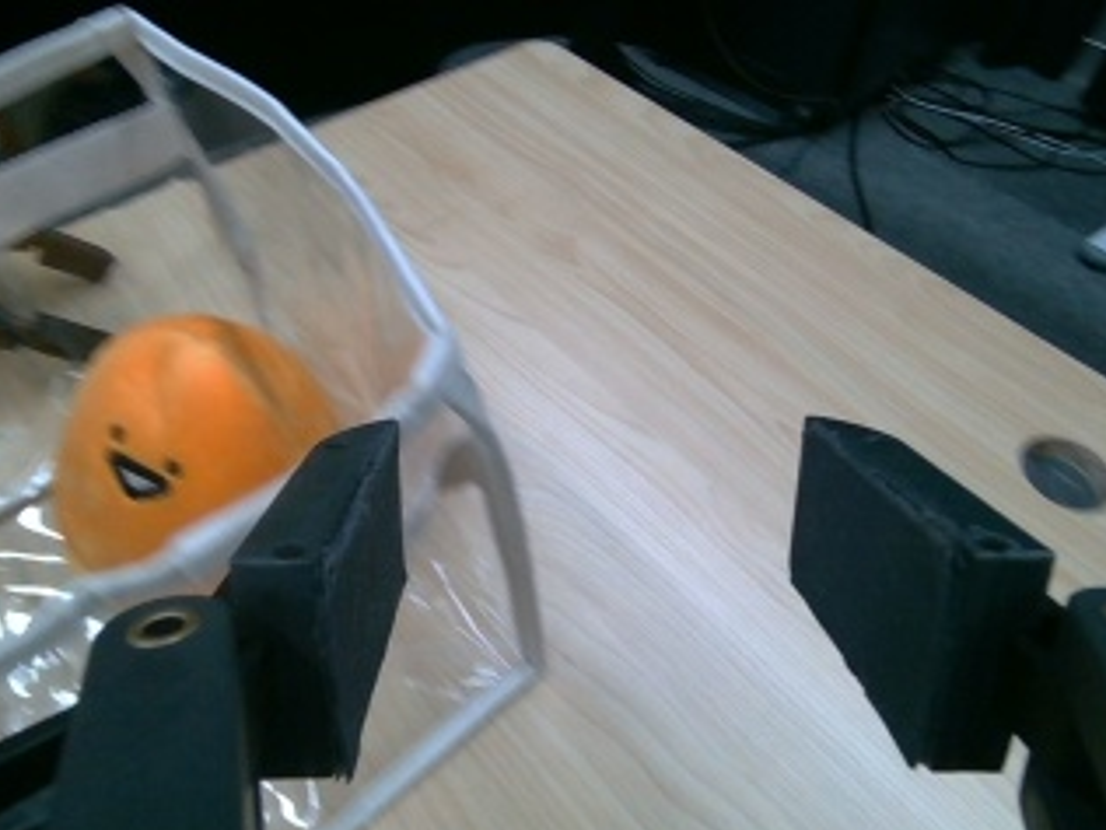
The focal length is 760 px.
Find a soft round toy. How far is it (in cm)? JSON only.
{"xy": [169, 429], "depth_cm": 26.8}
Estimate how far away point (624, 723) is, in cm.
33.3
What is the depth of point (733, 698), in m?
0.340
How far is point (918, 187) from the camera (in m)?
1.623
